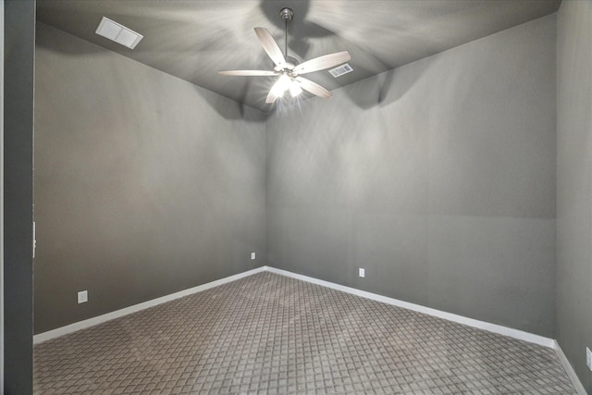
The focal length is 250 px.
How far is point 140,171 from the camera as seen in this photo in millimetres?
3064

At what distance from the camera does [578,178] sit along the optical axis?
183cm

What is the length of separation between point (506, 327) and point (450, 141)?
196 cm

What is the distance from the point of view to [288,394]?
1.76 m

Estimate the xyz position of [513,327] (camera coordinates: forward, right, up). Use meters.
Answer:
(2.47, 2.13, -1.28)

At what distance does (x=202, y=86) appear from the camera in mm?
3705

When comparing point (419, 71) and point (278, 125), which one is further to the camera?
point (278, 125)

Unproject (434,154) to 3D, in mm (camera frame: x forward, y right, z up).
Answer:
(2928, 1605, 505)

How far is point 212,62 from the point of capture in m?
3.08

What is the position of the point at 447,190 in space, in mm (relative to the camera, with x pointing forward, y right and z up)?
(2840, 1703, 83)

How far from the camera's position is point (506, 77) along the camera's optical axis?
8.18ft

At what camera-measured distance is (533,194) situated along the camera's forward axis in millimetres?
2377

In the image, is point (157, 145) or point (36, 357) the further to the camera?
point (157, 145)

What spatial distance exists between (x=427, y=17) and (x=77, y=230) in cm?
400

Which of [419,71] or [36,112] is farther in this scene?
[419,71]

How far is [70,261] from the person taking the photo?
2.54m

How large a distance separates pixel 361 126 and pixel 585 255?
8.29 feet

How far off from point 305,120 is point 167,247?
279 cm

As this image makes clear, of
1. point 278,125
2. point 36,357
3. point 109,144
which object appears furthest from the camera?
point 278,125

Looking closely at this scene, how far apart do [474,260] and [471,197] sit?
670mm

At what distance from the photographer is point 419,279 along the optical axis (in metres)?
3.04

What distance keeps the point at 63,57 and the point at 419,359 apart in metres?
4.33

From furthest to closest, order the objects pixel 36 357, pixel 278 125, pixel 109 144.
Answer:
pixel 278 125 > pixel 109 144 > pixel 36 357
